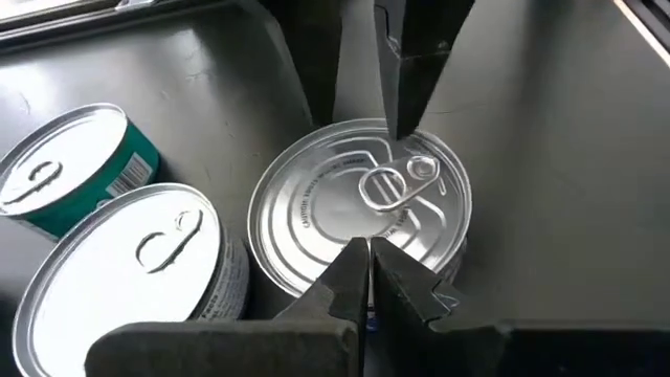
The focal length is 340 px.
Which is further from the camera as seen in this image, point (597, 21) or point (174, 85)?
point (174, 85)

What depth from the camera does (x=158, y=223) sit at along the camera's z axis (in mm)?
140

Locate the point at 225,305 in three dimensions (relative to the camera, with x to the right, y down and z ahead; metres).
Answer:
(-0.044, 0.044, 0.131)

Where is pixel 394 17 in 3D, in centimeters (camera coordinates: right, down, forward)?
(1.9, -5.7, 11.1)

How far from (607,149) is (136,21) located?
43.7 cm

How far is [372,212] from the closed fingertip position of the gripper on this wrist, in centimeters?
1.9

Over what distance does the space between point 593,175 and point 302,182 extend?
12.6 cm

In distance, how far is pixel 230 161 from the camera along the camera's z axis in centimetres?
20.2

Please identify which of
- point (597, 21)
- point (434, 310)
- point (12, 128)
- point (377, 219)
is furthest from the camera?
point (12, 128)

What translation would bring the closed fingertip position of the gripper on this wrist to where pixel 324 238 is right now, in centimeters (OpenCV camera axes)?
(-1.5, -0.2, 1.3)

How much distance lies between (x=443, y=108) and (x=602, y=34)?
10.6cm

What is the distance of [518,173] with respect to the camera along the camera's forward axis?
0.507 feet

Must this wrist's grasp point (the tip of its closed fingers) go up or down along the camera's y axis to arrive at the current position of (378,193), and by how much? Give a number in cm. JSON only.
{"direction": "up", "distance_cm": 1.8}

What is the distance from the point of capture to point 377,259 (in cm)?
8.8

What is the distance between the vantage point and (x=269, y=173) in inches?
5.64

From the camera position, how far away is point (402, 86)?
123 mm

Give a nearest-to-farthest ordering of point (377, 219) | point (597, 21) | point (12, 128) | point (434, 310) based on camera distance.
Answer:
1. point (434, 310)
2. point (377, 219)
3. point (597, 21)
4. point (12, 128)

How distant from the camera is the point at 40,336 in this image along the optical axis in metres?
0.12

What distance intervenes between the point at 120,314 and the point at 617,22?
294 mm

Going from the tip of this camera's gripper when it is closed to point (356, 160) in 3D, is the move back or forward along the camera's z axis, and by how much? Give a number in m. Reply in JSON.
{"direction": "forward", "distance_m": 0.031}

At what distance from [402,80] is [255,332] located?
0.11m

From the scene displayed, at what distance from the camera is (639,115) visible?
158 mm

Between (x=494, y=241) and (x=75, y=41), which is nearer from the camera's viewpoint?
(x=494, y=241)

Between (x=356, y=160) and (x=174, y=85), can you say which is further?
(x=174, y=85)

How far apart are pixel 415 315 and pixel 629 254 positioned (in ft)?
0.37

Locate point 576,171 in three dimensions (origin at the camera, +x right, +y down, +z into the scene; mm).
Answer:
(106, -9, 149)

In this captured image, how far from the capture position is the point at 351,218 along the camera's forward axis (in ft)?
0.41
